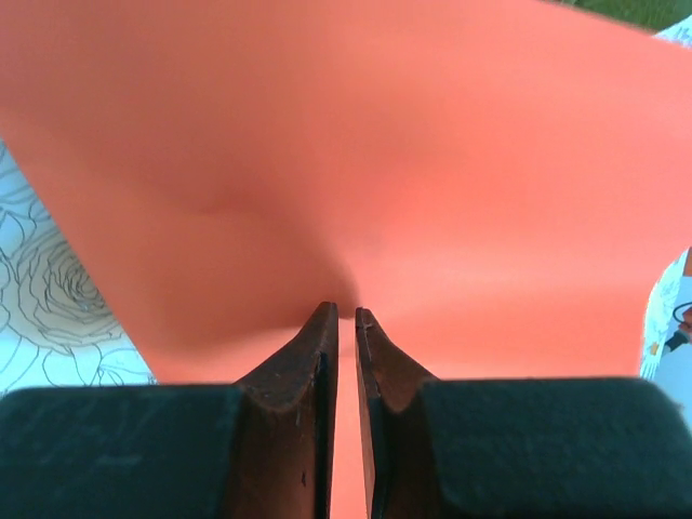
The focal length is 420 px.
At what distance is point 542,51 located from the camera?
155mm

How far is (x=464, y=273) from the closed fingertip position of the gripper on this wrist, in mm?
56

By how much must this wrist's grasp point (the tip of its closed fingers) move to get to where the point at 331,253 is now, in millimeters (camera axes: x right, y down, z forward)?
(-5, -21, 2)

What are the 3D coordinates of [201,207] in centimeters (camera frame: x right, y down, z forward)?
(-4.5, -1.7, 13.4)

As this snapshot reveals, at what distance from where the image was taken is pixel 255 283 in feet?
0.480

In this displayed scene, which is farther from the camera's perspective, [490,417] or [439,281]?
[439,281]

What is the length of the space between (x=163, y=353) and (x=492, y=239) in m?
0.133

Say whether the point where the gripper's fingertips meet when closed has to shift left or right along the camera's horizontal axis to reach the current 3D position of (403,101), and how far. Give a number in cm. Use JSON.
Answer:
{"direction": "right", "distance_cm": 2.0}

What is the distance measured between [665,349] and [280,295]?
65.4 centimetres

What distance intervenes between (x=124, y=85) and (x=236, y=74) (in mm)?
31

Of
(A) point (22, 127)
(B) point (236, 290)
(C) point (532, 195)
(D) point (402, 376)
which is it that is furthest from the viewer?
(C) point (532, 195)

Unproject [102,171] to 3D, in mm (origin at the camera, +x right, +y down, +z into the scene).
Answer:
(-69, -26, 122)

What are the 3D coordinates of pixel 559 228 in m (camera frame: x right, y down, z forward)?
(0.091, -0.013, 0.176)

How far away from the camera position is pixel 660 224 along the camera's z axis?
18.1 cm

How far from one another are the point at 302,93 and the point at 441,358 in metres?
0.120

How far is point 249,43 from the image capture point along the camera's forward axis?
12.3 cm

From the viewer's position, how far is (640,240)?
0.183 meters

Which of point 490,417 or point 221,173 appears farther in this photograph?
point 221,173

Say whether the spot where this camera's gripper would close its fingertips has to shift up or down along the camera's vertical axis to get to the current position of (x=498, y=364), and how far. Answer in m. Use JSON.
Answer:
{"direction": "down", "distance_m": 0.028}

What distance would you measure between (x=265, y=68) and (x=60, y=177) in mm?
67

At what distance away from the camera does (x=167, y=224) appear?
0.437 ft

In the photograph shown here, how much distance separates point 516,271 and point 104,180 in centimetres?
15.5

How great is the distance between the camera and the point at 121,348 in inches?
5.42

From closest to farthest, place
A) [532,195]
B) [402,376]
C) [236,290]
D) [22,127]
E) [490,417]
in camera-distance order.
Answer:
[490,417], [402,376], [22,127], [236,290], [532,195]

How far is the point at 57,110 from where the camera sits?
0.112m

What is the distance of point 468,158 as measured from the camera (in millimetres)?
160
